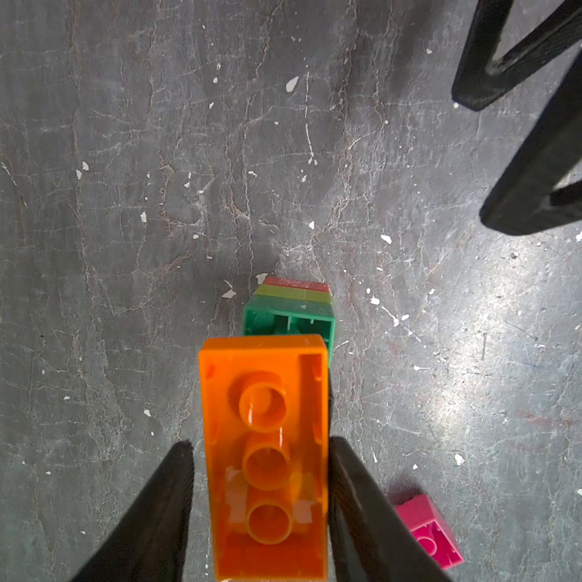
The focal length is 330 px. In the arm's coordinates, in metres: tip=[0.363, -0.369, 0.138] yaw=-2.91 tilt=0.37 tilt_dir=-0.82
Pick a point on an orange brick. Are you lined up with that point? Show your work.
Orange brick: at (267, 454)
Where the gripper would land: (258, 462)
Offset right in the picture ≈ 0.004 m
Offset up in the picture ≈ 0.007 m
Picture right, in the arm's axes = (cos(yaw), sin(yaw)) = (cos(-2.91), sin(-2.91)) = (-0.973, -0.230)
Picture up, in the arm's axes = (-sin(yaw), cos(yaw)) = (0.230, -0.973)
Move = offset right · picture right + offset up · picture up = 0.004 · (-0.973, -0.230) + 0.007 · (0.230, -0.973) = (-0.002, -0.008) m
Goal = tip + move = (0.363, -0.369) + (-0.002, -0.008) = (0.361, -0.377) m
Distance to move = √((-0.002)² + (-0.008)²) = 0.008 m
Lined up (within 0.02 m)? 0.008 < 0.02, so yes
